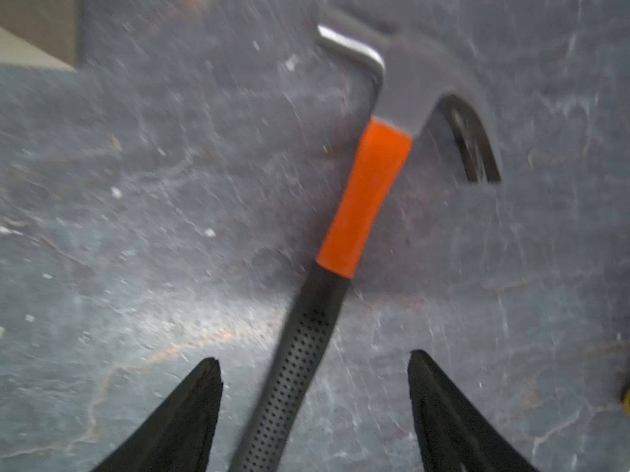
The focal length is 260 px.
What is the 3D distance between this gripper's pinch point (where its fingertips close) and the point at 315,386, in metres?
0.08

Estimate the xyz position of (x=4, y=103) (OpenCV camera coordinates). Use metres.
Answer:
(-0.161, -0.064, 0.132)

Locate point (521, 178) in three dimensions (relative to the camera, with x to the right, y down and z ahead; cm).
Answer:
(11.8, -3.1, 15.2)

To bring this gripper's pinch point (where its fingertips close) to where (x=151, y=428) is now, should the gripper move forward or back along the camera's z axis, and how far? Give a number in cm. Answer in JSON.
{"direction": "back", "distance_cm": 3.9}

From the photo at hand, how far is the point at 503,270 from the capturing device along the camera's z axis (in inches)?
6.26

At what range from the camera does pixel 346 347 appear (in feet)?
0.53

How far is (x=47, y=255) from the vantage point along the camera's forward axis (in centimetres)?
14.4

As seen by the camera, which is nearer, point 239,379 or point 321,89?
point 321,89

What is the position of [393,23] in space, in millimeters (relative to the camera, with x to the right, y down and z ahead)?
(41, -104, 137)

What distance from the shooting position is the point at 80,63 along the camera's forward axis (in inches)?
5.17

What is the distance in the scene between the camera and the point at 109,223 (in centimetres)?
14.3

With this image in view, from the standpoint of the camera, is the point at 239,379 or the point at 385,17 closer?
the point at 385,17

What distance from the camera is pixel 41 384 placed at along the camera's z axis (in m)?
0.15

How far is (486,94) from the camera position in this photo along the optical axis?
14.4 centimetres

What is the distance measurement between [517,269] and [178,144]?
0.671 feet

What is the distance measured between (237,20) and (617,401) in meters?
0.31

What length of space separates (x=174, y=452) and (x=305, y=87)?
0.15 metres

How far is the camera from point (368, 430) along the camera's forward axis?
16.9cm

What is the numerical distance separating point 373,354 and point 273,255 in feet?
0.27

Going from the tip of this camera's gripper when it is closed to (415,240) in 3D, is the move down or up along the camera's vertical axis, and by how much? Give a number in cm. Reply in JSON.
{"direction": "up", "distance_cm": 4.6}

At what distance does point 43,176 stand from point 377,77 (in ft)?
0.60

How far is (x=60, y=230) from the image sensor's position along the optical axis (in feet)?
0.47

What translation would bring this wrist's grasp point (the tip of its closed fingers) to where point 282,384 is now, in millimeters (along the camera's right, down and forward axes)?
(-23, 32, 60)

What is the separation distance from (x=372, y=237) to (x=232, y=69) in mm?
113
